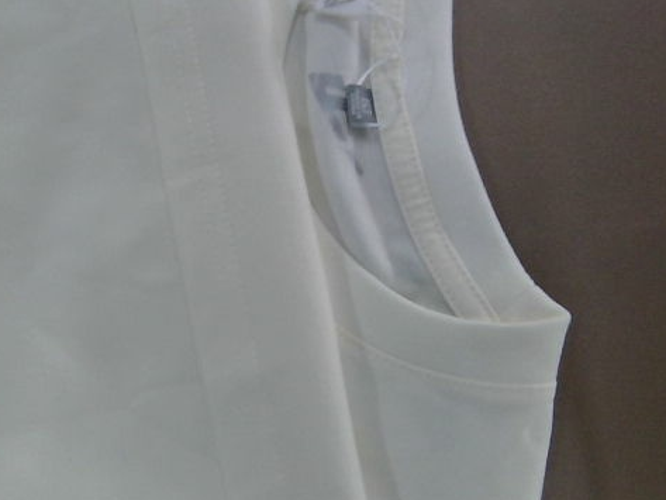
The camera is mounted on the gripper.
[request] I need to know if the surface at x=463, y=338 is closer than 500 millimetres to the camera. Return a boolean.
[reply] True
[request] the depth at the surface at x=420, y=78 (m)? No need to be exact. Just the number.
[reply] 0.23
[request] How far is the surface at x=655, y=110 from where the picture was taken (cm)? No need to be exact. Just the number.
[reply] 23
